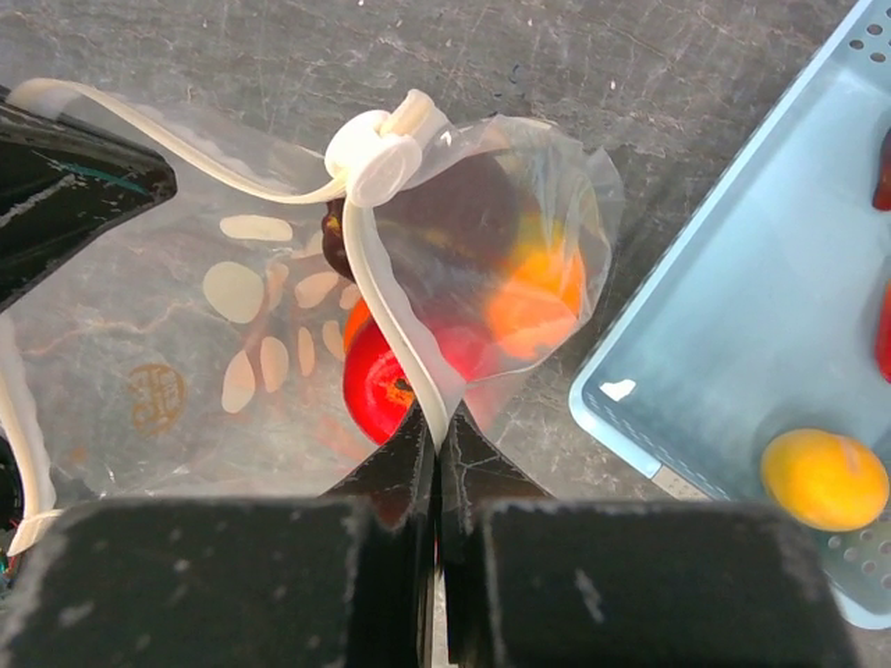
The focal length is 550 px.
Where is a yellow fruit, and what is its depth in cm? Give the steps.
Position in the image: (824, 476)
Edges: (812, 527), (836, 434)
Span in the image = √((836 − 812)² + (527 − 434)²) = 96 px
Actual span ≈ 5.7 cm
Distance = focal length × actual span / span in the image = 550 × 5.7 / 96 = 32.7 cm
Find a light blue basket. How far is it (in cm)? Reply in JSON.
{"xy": [744, 341], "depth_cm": 36.2}
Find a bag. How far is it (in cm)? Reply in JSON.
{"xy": [171, 365], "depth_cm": 42.2}
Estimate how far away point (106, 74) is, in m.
0.421
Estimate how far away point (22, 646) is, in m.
0.029
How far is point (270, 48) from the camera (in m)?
0.402
